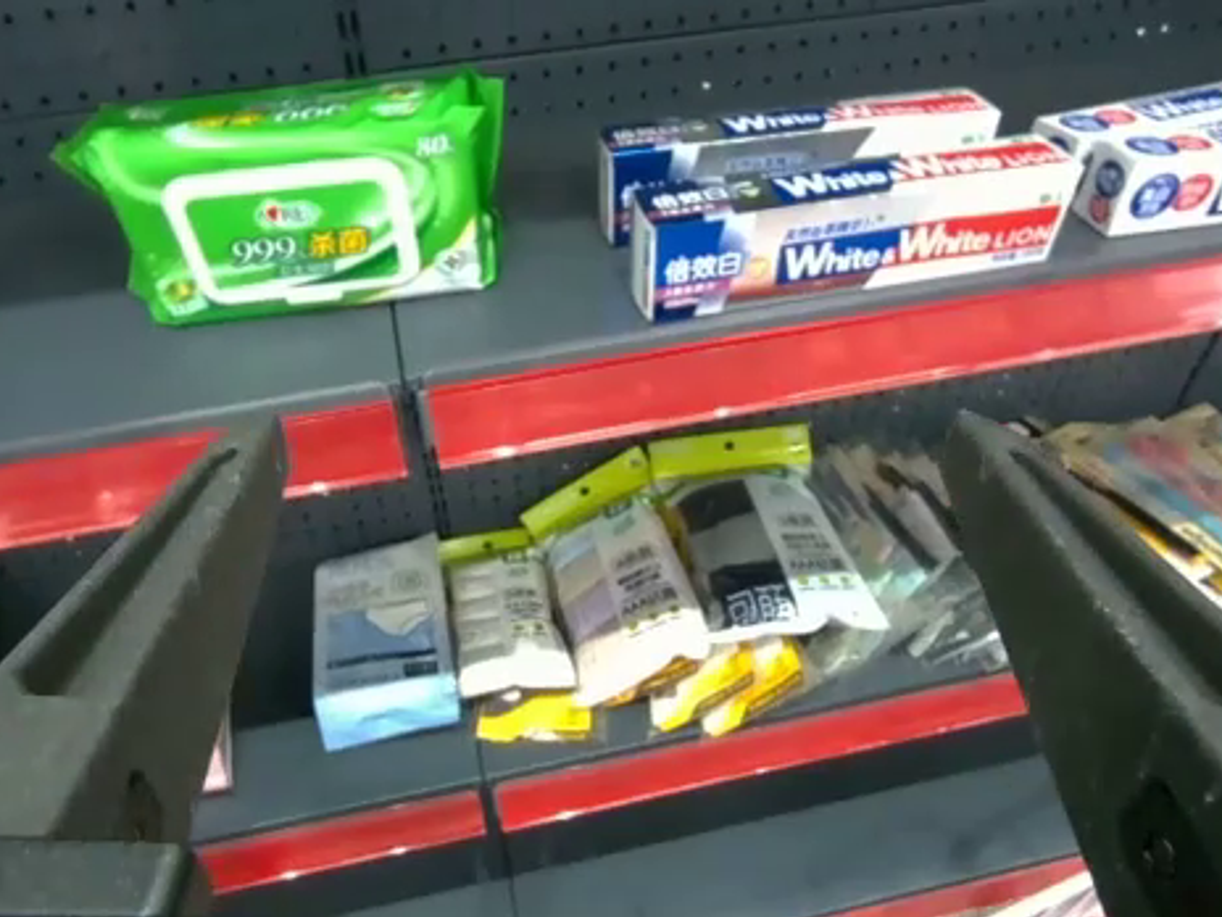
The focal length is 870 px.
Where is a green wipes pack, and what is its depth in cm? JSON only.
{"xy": [296, 196], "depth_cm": 41.8}
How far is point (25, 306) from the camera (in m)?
0.505
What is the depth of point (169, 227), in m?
0.429
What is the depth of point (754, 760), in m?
0.717
